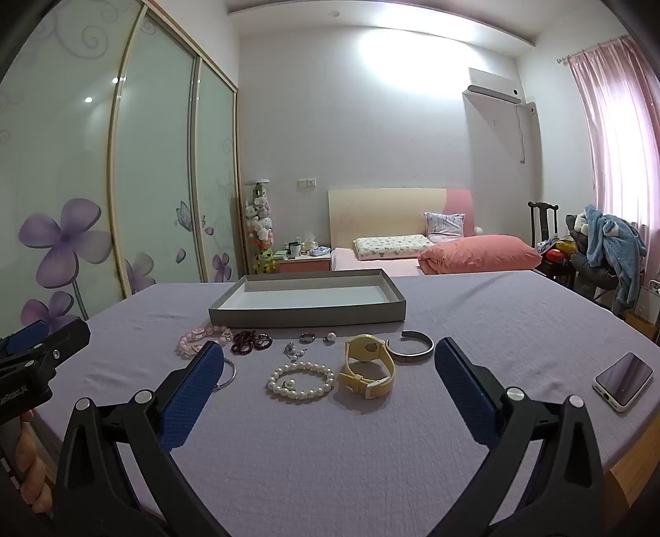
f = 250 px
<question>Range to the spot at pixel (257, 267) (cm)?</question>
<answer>232.3cm</answer>
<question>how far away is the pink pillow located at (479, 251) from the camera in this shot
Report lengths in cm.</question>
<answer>123.1cm</answer>
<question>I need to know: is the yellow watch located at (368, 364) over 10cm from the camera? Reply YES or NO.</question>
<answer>YES</answer>
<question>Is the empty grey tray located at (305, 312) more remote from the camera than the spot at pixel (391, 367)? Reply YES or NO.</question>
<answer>YES</answer>
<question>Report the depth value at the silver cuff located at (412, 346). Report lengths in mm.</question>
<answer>318mm</answer>
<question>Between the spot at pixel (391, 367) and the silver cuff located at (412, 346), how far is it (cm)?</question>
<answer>8.0cm</answer>
